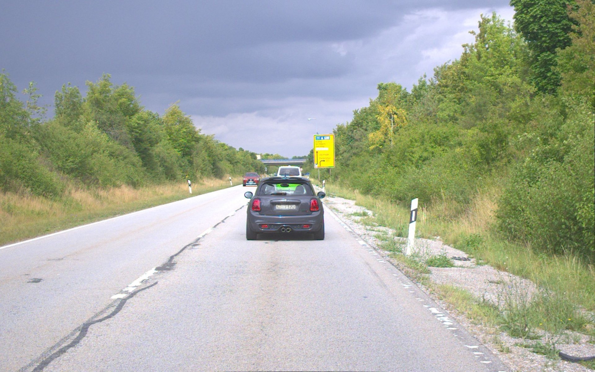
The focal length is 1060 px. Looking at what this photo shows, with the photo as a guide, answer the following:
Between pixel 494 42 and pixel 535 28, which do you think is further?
pixel 494 42

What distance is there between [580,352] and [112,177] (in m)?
49.1

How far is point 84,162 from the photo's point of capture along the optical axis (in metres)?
52.4

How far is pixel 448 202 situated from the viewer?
36834 mm

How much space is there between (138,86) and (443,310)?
216ft

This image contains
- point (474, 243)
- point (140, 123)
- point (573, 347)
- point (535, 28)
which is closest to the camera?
point (573, 347)

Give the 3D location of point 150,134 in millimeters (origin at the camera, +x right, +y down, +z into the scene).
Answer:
(-10699, -3509, 78443)

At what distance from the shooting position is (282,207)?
21894 millimetres

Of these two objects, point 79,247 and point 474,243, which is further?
point 474,243

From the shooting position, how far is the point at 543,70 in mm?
40422

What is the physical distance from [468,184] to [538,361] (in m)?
23.4

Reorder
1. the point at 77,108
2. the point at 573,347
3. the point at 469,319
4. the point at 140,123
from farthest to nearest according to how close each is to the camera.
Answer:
the point at 140,123 → the point at 77,108 → the point at 469,319 → the point at 573,347

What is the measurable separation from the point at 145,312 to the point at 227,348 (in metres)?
2.49

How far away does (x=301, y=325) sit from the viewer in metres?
10.5

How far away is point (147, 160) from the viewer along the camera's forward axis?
72348 mm

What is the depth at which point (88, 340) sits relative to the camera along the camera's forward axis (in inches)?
375

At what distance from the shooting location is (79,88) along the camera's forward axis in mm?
64431

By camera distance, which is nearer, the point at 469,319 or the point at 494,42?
the point at 469,319

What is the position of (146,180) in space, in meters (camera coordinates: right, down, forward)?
(-9.58, -0.09, 68.40)

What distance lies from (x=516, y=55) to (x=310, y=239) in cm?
2598

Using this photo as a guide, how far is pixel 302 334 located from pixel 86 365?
2.36m

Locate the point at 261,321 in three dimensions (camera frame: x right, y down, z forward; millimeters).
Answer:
(-340, 1402, 10730)

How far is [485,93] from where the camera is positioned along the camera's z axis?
47.1m
